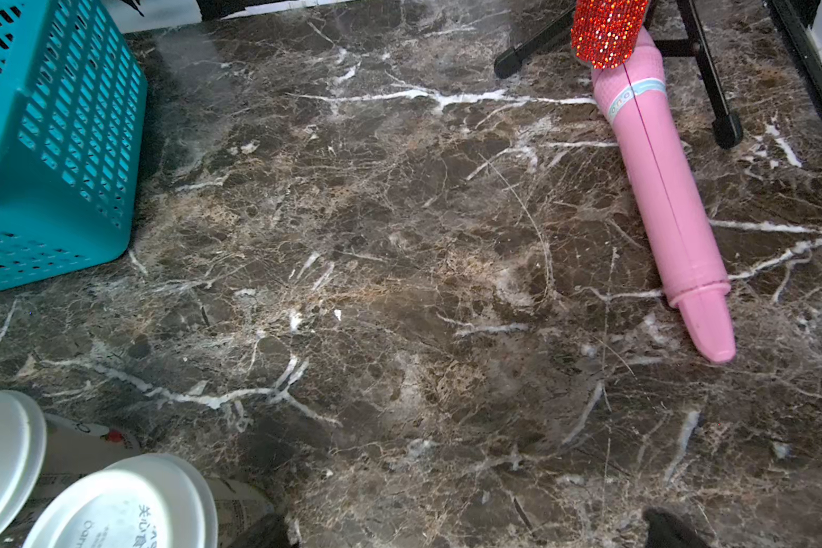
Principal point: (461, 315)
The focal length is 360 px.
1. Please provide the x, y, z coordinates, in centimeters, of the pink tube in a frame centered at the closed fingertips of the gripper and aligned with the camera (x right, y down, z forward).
11.4, -19.4, 14.5
